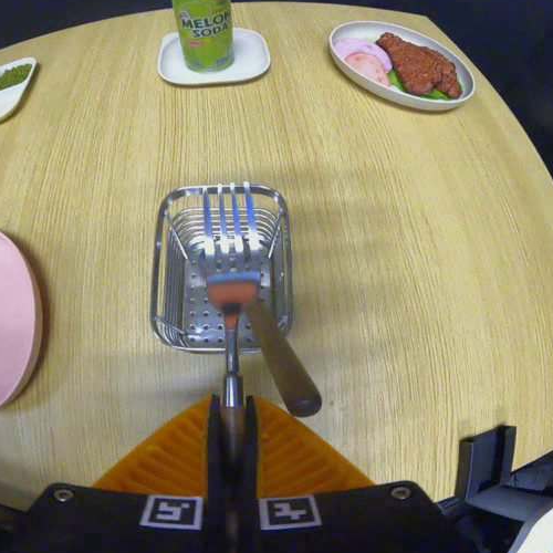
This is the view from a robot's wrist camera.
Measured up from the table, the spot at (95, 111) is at 0.0cm.
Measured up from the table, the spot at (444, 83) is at 1.9cm.
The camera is 27.7cm above the table.
